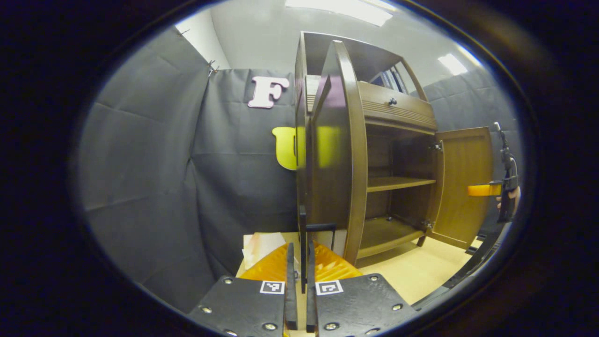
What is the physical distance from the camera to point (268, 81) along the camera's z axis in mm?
872

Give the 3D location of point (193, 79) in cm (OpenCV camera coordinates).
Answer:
(-69.6, -69.2, 62.0)

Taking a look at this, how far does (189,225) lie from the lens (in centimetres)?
55.7

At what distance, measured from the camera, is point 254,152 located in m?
0.809

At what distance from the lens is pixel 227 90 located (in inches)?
29.65

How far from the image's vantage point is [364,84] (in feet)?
1.255

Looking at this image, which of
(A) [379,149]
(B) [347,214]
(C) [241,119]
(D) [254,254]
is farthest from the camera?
(C) [241,119]

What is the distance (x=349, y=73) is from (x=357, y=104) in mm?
43

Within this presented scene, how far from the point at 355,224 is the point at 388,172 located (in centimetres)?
70.7

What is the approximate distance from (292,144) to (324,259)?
0.823 meters

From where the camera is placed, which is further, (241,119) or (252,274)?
(241,119)

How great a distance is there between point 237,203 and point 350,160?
2.550ft

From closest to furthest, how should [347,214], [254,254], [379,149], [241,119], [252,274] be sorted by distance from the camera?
[252,274] → [347,214] → [254,254] → [379,149] → [241,119]

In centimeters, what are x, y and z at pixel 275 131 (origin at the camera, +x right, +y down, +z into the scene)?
(-14.0, -26.7, 85.8)

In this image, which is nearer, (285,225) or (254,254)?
(254,254)

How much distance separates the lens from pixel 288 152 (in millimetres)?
867

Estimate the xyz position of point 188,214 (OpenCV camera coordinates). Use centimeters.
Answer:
(-54.9, 24.3, 56.7)

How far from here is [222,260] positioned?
72.8cm

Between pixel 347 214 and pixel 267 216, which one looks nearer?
pixel 347 214

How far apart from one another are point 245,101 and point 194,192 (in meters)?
0.695

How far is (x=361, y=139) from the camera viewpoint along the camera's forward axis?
0.393 ft

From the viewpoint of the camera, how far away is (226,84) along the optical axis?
2.458ft

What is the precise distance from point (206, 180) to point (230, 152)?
232 millimetres
